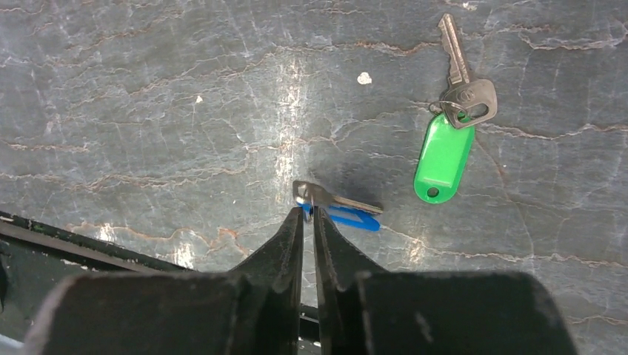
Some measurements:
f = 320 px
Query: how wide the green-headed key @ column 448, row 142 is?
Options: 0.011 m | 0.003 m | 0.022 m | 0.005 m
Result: 0.022 m
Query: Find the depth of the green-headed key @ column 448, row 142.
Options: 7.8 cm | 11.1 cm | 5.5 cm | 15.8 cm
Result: 15.8 cm
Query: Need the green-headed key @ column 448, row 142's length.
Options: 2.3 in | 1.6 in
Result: 1.6 in
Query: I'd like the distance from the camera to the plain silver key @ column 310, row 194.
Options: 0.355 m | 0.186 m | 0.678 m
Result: 0.186 m
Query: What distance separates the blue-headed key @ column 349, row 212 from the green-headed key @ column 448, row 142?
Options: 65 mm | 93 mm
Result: 65 mm
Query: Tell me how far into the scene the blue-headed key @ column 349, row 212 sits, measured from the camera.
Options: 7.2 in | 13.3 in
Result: 7.2 in
